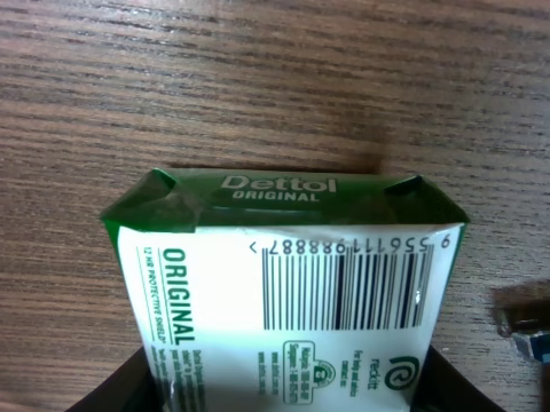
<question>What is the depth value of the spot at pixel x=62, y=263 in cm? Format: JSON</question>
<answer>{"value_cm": 9.1}</answer>
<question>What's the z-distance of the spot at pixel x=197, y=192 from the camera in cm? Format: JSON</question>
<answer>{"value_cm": 6.4}</answer>
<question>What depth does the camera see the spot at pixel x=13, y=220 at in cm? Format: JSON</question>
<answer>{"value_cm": 8.7}</answer>
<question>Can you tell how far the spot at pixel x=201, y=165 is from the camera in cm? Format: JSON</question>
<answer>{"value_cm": 8.0}</answer>
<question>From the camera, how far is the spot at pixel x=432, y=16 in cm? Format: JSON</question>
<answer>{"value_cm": 6.7}</answer>
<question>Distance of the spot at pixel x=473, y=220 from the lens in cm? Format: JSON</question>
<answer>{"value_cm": 8.3}</answer>
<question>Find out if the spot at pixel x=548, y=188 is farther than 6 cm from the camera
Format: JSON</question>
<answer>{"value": true}</answer>
